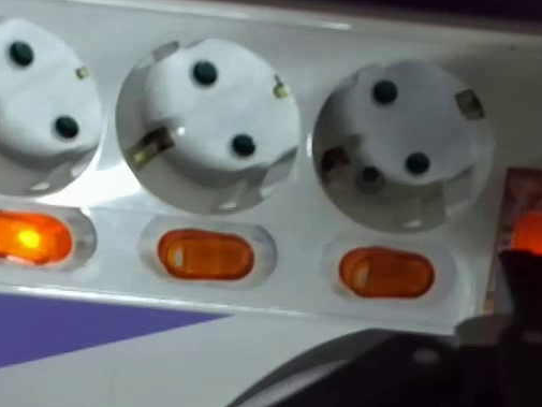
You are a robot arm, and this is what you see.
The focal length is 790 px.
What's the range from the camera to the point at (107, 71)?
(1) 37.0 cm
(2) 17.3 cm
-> 2
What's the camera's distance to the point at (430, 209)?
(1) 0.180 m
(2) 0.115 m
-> 1
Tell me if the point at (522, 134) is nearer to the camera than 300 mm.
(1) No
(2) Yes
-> 2
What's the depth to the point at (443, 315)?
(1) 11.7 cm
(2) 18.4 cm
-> 2
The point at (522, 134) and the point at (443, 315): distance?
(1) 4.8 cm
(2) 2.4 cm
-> 1
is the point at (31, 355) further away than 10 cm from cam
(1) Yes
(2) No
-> 1
